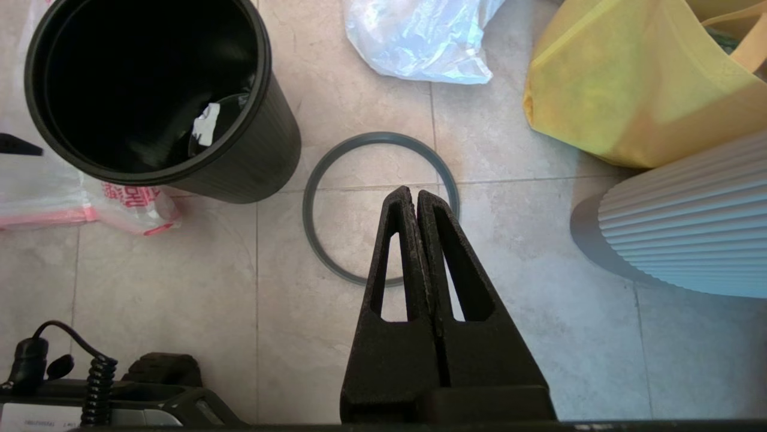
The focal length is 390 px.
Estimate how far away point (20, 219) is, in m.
0.611
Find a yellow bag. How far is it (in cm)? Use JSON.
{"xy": [640, 93], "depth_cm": 46.0}
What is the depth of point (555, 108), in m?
0.572
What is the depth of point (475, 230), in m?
0.625
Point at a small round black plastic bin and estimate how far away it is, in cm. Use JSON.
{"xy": [134, 60], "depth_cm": 51.0}
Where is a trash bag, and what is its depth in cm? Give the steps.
Position in the image: (414, 36)
Opposite edges: (351, 42), (480, 42)
Size in pixels = 480 - 351 = 129 px
Actual size: about 20.7 cm
Distance from the camera = focal length * actual size / size in pixels = 390 * 20.7 / 129 = 62.6 cm
